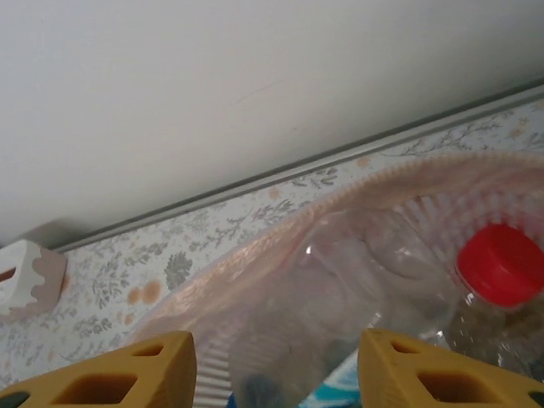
Prompt: What's the camera's distance to point column 163, row 159 (meters)?
Response: 0.641m

Prompt: Report the depth value at point column 117, row 135. I need it in meters.
Response: 0.588m

Prompt: What's the distance to point column 357, row 397 from the camera position (meters)?
Response: 0.149m

Prompt: Which is the more distant of point column 402, row 133 and point column 467, row 146?
Response: point column 402, row 133

Prompt: Pick the farther one: point column 216, row 254 or point column 312, row 89.
Response: point column 216, row 254

Prompt: In three-dimensional space, how far apart are point column 216, row 254 and point column 357, row 397 (meters)?
Response: 0.460m

Prompt: Could you tell me how far apart point column 163, row 159 and point column 117, row 135 really are (meters)?
Response: 0.081m

